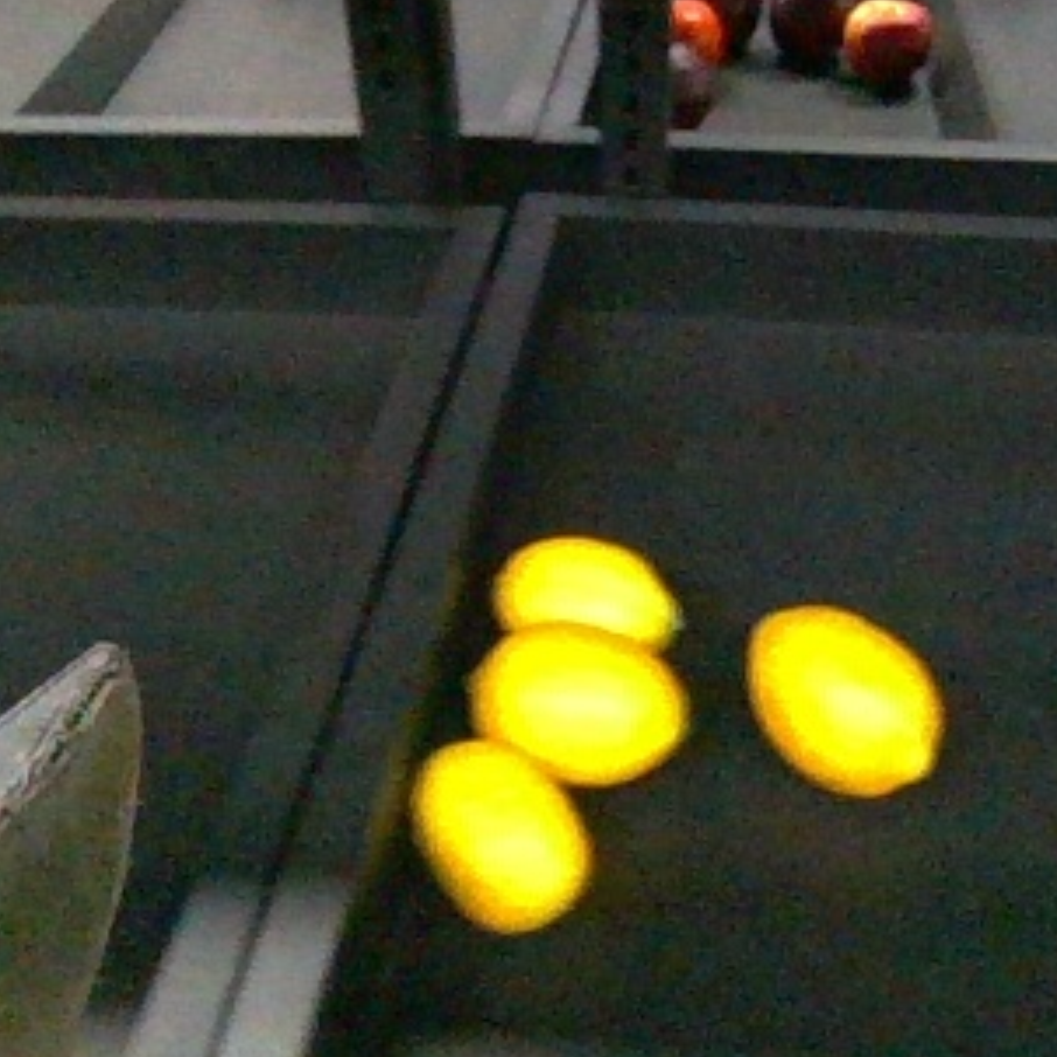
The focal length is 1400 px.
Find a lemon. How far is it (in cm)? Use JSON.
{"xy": [848, 701], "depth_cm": 56.7}
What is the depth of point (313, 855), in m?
0.47
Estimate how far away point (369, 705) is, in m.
0.53
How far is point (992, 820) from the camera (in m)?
0.56
